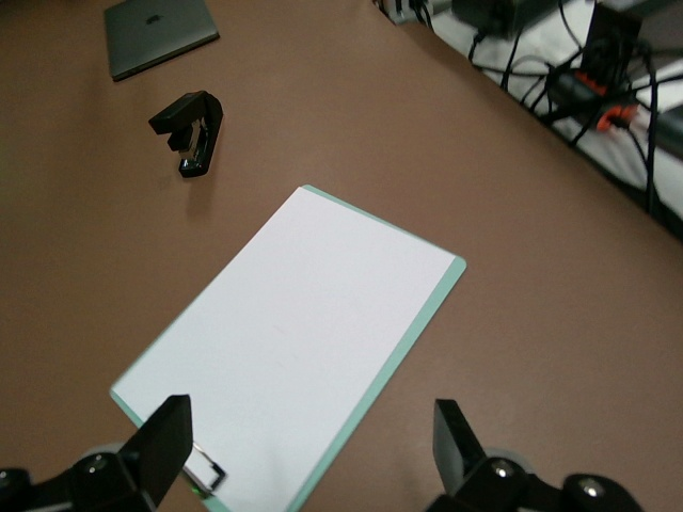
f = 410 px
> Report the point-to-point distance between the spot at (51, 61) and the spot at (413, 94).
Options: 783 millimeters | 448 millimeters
783 millimeters
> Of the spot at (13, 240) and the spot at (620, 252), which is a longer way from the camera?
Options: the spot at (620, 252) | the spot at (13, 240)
the spot at (13, 240)
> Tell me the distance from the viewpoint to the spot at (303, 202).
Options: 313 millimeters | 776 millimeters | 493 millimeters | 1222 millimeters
493 millimeters
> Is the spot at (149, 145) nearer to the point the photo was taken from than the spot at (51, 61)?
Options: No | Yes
Yes
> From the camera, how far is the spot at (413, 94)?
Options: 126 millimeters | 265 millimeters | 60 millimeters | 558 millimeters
558 millimeters
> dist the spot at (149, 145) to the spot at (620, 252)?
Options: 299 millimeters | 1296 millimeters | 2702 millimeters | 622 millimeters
622 millimeters
